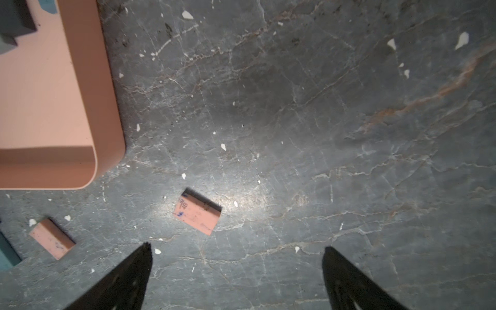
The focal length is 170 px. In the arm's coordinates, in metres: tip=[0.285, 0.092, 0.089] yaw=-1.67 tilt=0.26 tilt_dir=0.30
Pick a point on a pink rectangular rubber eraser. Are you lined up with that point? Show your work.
Pink rectangular rubber eraser: at (197, 213)
Spot straight below the gripper: (249, 189)
Error right in the image ≈ -0.053 m
Error up in the image ≈ -0.025 m
Image right, in the arm's axes = (cos(yaw), sin(yaw)) = (cos(-1.67), sin(-1.67)) = (-0.099, -0.995)
Image up, in the arm's axes = (-sin(yaw), cos(yaw)) = (0.995, -0.099)
Move = error right · image right + error up · image up = -0.053 · (-0.099, -0.995) + (-0.025) · (0.995, -0.099) = (-0.020, 0.055) m
New position = tip + move = (0.285, 0.092) + (-0.020, 0.055) = (0.265, 0.147) m
Distance to move = √((-0.020)² + 0.055²) = 0.059 m
Lined up (within 0.02 m)? 0.059 ≥ 0.02, so no
